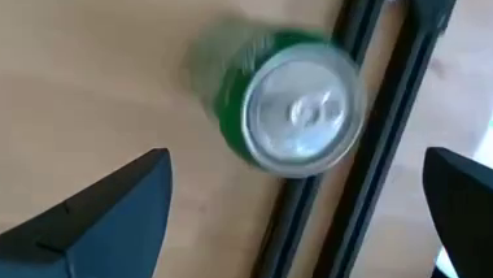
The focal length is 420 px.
**Where is the green Sprite can at (276, 86) left-right relative to the gripper fingers, and how far? I need it in cm.**
Left 0.4 centimeters

**How far ahead of the fingertips, along the gripper's axis, is the green Sprite can at (276, 86)? I need it in cm.**
6.4 centimeters

